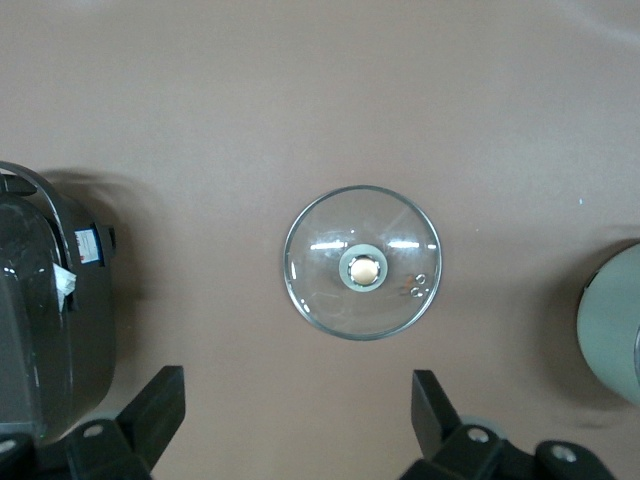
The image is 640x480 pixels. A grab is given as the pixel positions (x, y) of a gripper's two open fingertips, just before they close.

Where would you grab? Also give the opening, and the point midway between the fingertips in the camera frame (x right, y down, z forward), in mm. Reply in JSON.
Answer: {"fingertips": [[334, 276], [392, 257]], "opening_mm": 89, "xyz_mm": [58, 33, 565]}

